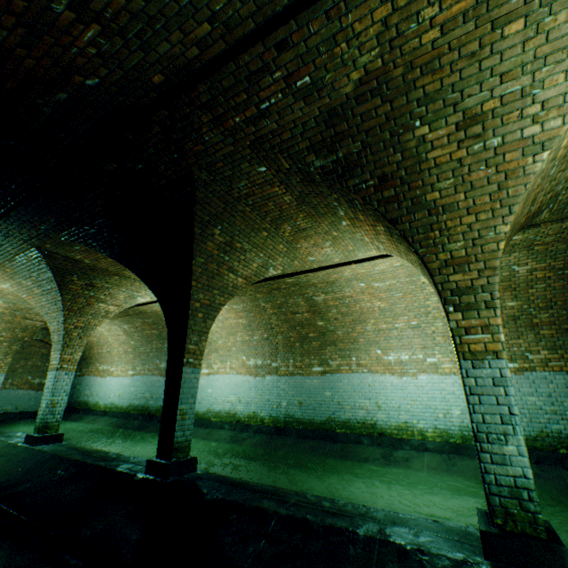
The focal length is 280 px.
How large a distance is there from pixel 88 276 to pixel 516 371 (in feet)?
36.4

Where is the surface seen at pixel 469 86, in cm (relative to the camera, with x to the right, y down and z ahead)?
(179, -190, 273)

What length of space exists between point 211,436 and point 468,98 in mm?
11015

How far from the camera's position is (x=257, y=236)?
5641 mm

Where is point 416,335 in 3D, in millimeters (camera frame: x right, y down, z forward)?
(3727, 1433, 7977)

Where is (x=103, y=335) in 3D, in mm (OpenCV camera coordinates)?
(-9460, 2719, 14875)

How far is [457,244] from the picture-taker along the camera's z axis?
341 centimetres

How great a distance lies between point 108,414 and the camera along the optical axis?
45.5 ft

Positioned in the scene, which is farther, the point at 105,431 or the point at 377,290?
the point at 105,431

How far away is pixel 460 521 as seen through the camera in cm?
419

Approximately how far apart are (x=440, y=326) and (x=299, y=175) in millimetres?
6087

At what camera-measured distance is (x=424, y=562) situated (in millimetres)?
2697

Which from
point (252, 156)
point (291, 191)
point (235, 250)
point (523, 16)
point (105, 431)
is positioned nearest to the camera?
point (523, 16)

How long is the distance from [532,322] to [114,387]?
55.5 feet

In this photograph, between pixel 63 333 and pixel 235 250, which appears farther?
pixel 63 333

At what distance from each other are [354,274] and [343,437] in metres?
4.73

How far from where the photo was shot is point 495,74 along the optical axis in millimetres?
2625

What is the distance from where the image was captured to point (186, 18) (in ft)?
7.44

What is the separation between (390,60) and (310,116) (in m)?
0.92

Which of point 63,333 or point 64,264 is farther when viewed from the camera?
point 63,333

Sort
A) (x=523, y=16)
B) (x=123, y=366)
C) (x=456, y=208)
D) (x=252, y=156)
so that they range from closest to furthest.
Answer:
(x=523, y=16), (x=456, y=208), (x=252, y=156), (x=123, y=366)

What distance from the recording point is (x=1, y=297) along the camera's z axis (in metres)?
9.76

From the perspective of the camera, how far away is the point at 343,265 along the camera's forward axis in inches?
273
